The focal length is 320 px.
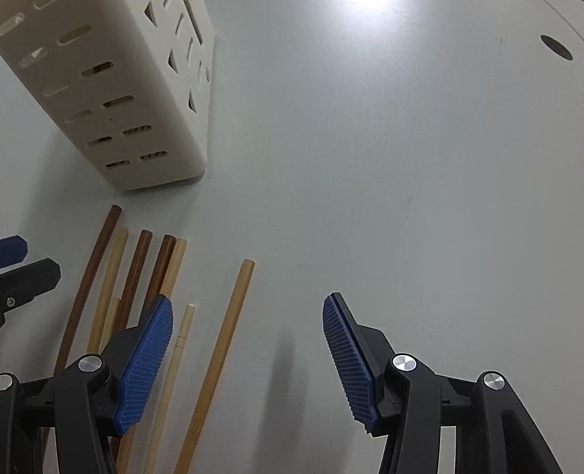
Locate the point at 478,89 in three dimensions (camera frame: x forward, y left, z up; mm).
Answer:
(225, -169, 127)

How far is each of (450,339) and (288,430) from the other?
0.312 feet

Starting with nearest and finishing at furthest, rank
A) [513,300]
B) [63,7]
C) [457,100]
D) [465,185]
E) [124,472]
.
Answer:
[63,7], [124,472], [513,300], [465,185], [457,100]

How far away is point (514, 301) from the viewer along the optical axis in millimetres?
154

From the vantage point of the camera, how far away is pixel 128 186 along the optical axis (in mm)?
196

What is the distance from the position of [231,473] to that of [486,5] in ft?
1.916

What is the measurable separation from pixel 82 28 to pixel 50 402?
14.3 cm

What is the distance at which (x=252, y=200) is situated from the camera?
0.191 metres

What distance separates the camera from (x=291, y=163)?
0.201 metres

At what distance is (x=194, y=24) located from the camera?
199 mm

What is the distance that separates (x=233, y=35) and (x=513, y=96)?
28.4cm

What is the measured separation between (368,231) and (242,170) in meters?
0.088

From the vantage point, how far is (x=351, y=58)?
24.7 centimetres

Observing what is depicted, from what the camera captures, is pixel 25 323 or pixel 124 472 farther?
pixel 25 323

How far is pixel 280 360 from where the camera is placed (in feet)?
0.499

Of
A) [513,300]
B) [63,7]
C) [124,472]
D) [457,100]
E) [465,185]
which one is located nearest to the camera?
[63,7]

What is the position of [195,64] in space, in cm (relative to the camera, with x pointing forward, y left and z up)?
(19.4, 6.5, 12.2)

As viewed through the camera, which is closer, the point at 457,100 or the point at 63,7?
the point at 63,7

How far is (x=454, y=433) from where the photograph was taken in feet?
0.425

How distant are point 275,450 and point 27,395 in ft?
0.380

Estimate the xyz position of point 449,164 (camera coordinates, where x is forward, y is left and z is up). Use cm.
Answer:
(19.4, -10.8, 4.8)

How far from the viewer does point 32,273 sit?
0.122 meters

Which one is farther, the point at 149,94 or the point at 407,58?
the point at 407,58
